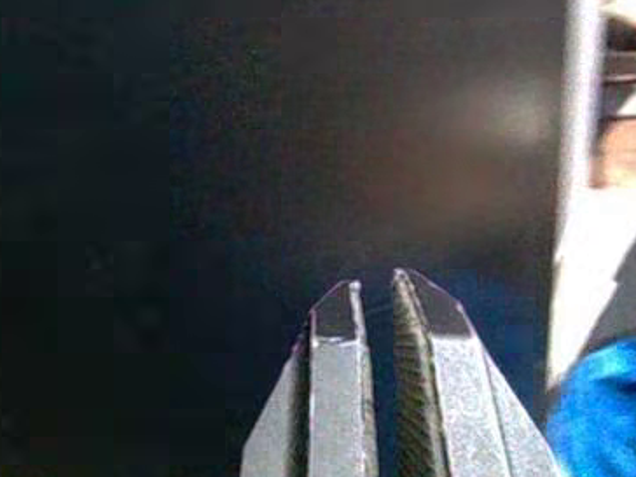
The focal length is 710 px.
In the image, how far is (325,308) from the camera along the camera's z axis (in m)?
0.10

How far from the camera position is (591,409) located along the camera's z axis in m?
0.56

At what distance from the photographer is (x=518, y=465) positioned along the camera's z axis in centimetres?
7.3

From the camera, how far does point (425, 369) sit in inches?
3.27

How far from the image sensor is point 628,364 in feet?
1.91

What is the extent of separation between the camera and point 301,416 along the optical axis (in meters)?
0.08

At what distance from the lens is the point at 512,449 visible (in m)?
0.07
